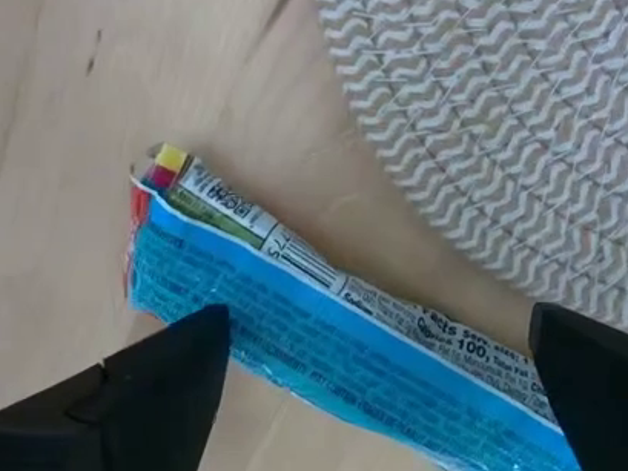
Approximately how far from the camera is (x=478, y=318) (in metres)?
0.126

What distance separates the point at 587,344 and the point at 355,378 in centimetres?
4.9

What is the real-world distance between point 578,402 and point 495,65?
7.1cm

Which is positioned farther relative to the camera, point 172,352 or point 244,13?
point 244,13

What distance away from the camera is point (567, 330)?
0.292 ft

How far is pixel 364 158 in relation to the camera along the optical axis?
12.3 cm

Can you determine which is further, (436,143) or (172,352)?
(436,143)

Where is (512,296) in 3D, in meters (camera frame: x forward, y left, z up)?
(0.124, -0.050, -0.015)

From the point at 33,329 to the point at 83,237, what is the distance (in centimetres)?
3.4

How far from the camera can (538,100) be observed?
109 millimetres

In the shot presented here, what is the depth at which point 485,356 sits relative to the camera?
115 millimetres

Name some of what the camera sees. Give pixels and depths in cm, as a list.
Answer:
- bright blue granola bar (346,347): 11.1 cm

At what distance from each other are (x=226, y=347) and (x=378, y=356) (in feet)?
0.110

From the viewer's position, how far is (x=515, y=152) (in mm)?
111

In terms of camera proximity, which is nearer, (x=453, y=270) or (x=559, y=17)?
(x=559, y=17)

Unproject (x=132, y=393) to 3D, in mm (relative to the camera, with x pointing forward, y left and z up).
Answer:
(66, 24, -21)

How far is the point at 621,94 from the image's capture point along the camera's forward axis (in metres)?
0.108

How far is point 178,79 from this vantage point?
123 millimetres
